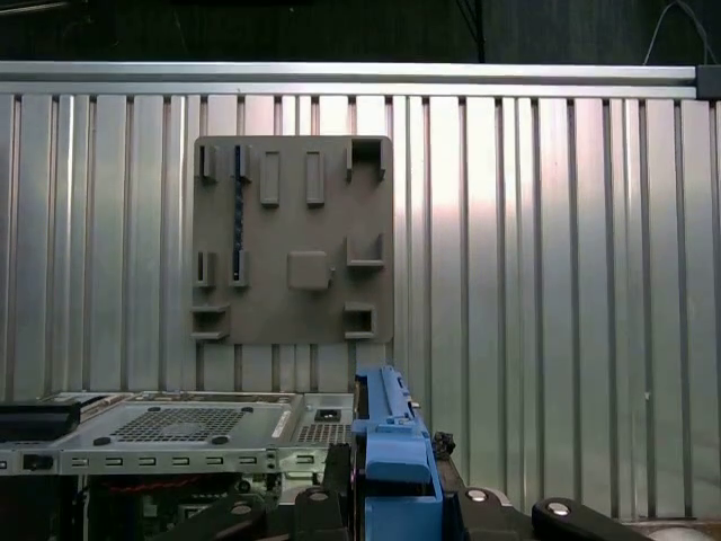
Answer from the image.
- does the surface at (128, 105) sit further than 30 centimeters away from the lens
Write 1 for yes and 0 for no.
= 1
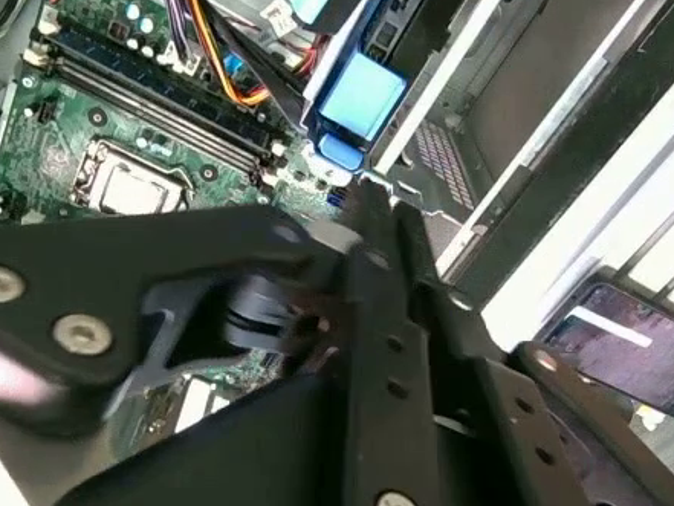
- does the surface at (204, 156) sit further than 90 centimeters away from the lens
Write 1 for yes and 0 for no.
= 0
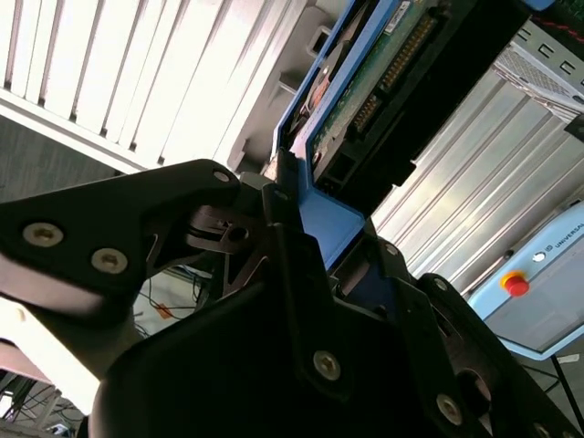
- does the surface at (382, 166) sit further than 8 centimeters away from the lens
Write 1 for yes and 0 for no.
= 1
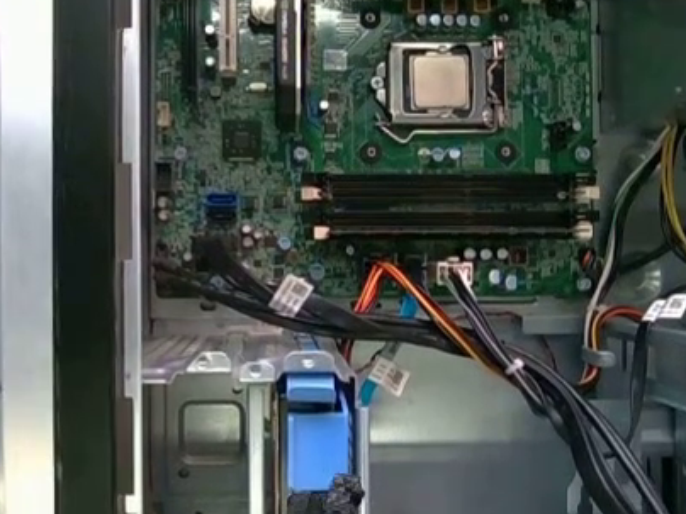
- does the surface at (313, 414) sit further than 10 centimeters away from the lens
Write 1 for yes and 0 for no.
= 1
